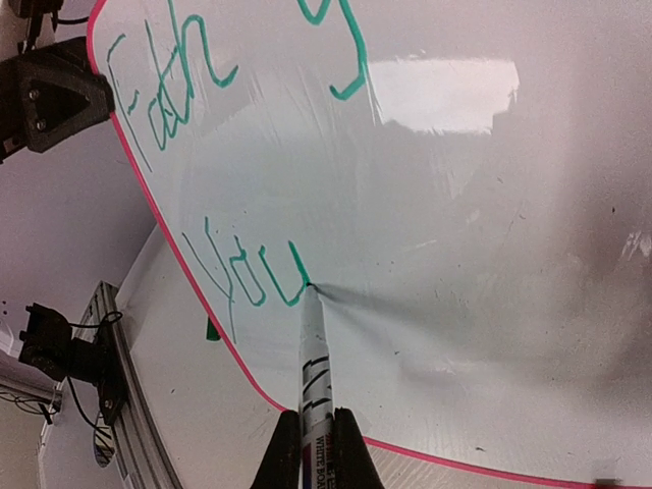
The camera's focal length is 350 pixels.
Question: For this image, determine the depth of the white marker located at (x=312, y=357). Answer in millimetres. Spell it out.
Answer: one hundred thirteen millimetres

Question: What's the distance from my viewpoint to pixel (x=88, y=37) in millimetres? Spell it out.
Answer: one hundred forty-four millimetres

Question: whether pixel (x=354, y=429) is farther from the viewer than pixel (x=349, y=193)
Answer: no

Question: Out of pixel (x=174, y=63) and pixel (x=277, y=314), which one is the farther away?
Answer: pixel (x=277, y=314)

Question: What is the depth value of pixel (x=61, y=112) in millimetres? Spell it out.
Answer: one hundred seventy-nine millimetres

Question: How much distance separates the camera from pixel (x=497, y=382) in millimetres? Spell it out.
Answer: one hundred thirteen millimetres

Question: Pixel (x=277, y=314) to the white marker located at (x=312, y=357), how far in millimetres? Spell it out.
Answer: sixty-two millimetres

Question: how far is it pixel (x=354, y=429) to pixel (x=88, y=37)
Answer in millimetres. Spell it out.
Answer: two hundred twenty-five millimetres

